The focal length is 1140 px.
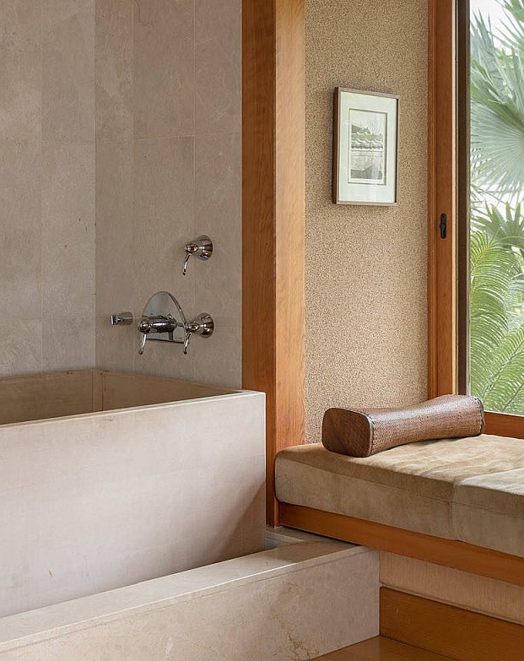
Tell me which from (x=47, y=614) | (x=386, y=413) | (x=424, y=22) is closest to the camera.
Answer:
(x=47, y=614)

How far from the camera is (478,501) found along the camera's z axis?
305cm

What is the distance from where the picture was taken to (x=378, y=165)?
3.90 metres

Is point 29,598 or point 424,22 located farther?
point 424,22

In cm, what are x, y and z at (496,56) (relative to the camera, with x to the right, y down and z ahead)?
(82, -96, 401)

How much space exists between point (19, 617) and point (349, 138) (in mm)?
1891

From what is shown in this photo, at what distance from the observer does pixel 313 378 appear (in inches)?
147

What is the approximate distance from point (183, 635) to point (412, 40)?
225 centimetres

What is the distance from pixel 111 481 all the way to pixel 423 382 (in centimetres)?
153

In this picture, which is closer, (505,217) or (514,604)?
(514,604)

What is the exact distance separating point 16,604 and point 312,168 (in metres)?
1.66

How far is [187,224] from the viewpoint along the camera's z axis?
3.79 meters

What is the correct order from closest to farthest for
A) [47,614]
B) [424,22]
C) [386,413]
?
1. [47,614]
2. [386,413]
3. [424,22]

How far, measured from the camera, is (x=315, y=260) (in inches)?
146

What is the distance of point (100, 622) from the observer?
271cm

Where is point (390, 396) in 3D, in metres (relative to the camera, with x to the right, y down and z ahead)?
(0.44, 0.23, 4.04)

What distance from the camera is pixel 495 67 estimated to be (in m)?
4.02

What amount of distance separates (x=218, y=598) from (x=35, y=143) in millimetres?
1775

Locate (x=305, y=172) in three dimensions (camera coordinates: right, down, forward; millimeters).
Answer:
(137, -503, 3622)

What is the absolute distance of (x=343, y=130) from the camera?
3729 mm

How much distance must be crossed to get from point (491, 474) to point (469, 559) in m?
0.23

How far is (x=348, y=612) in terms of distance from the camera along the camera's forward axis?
3347mm

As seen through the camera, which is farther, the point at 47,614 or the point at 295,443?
the point at 295,443
